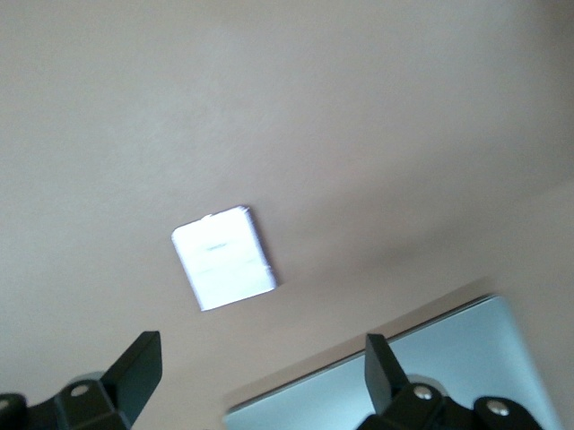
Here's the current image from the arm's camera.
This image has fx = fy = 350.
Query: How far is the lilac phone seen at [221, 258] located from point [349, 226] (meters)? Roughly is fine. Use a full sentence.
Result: The actual distance between the lilac phone seen at [221, 258] and point [349, 226] is close to 0.13 meters.
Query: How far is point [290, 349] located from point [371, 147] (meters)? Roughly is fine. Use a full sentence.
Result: The actual distance between point [290, 349] and point [371, 147] is close to 0.21 meters.
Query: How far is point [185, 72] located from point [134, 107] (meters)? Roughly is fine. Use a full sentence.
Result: The actual distance between point [185, 72] and point [134, 107] is close to 0.06 meters.
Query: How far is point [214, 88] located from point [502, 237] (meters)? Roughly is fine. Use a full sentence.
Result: The actual distance between point [214, 88] and point [502, 237] is close to 0.30 meters.
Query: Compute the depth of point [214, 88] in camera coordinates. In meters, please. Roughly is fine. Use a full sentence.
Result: Point [214, 88] has a depth from the camera of 0.32 meters.
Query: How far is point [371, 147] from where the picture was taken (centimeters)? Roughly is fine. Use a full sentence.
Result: The z-distance from the camera to point [371, 147] is 32 centimeters.
